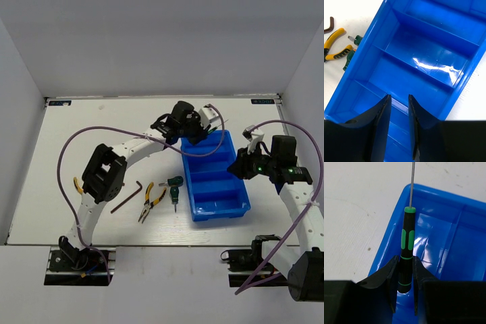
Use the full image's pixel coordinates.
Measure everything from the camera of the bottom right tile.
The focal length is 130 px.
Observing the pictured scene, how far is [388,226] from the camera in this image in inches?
7.31

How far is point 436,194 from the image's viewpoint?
0.612 ft

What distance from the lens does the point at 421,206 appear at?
0.235 metres

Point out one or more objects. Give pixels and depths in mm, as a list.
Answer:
- blue tray [385,241]: 182 mm
- thin screwdriver [407,243]: 125 mm
- white desk [345,212]: 293 mm

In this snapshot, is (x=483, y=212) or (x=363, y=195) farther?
(x=363, y=195)

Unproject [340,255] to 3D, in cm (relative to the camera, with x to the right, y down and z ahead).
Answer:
(-13.3, 2.6, 27.5)

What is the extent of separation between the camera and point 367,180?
11.90 inches

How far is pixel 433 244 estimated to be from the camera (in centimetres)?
25.4

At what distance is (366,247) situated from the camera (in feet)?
0.892

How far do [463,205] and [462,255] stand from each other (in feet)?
0.323

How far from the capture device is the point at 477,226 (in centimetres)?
23.1

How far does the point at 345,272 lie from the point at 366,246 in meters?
0.065

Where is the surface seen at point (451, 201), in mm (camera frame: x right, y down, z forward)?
(66, -60, 186)

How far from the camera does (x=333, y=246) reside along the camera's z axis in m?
0.281

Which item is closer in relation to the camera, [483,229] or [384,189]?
[483,229]

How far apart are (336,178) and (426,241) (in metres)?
0.255

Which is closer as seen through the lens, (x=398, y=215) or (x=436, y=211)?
(x=398, y=215)

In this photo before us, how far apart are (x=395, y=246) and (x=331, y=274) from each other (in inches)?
6.12
